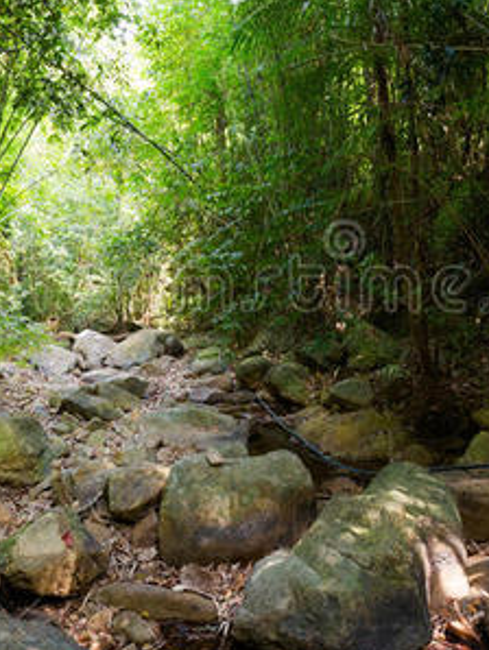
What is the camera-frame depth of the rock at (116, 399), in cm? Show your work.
Edge pixels: (95, 395), (139, 395)
Physical size across the line of sight ≈ 33.0 cm
Apparent size = 139 - 95 = 44 px
Focal length ≈ 510 px
Depth = focal length × physical size / apparent size = 510 × 33.0 / 44 = 382.5 cm
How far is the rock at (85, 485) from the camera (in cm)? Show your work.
Edge pixels: (50, 484), (107, 484)
Physical size across the line of sight ≈ 26.6 cm
Apparent size = 107 - 50 = 57 px
Depth = focal length × physical size / apparent size = 510 × 26.6 / 57 = 238.0 cm
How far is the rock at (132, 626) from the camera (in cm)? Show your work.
Edge pixels: (112, 618), (158, 641)
Physical size across the line of sight ≈ 16.6 cm
Apparent size = √((158 - 112)² + (641 - 618)²) = 51 px
Depth = focal length × physical size / apparent size = 510 × 16.6 / 51 = 166.0 cm
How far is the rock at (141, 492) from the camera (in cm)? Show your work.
Edge pixels: (106, 484), (166, 484)
Physical size across the line of sight ≈ 27.1 cm
Apparent size = 166 - 106 = 60 px
Depth = focal length × physical size / apparent size = 510 × 27.1 / 60 = 230.3 cm
